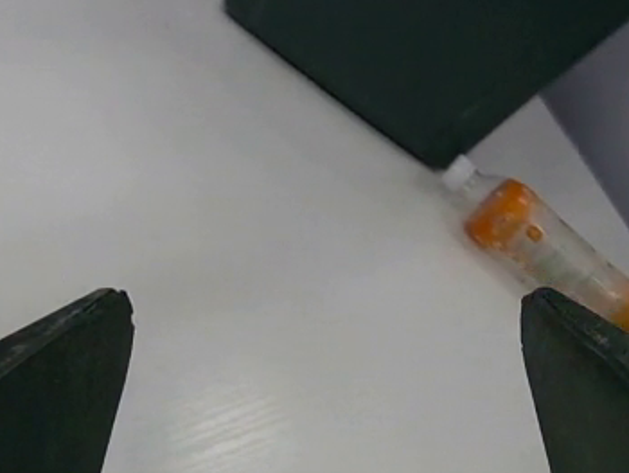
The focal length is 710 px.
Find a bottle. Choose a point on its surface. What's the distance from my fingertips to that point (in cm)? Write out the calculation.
Where the fingertips would meet: at (325, 299), depth ≈ 14.9 cm
Bottle: at (511, 222), depth ≈ 59.3 cm
Ahead = object depth - fingertip depth = 59.3 - 14.9 = 44.4 cm
Right of the fingertips ≈ 13.9 cm
Down from the fingertips ≈ -1.7 cm
Distance = √(ahead² + right² + down²) = √(44.4² + 13.9² + (-1.7)²) = 46.6 cm
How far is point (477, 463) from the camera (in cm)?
50.6
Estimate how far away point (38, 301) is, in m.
0.40
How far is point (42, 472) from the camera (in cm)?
10.6
